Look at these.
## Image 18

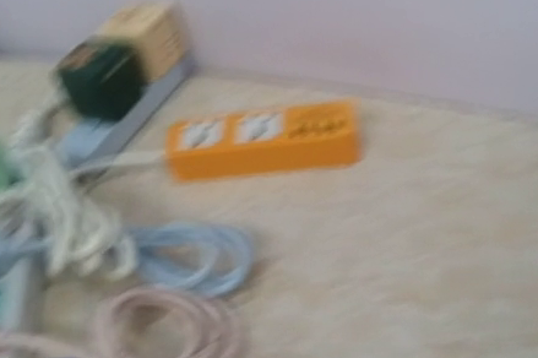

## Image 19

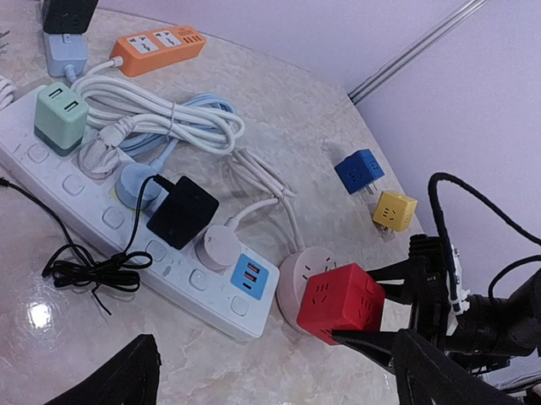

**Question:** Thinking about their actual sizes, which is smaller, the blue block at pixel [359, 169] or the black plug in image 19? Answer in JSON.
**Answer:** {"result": "black plug"}

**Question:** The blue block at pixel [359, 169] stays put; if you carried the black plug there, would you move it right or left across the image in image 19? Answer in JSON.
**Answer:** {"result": "right"}

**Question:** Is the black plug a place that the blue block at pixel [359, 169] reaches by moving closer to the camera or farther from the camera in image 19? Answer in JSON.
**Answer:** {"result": "closer"}

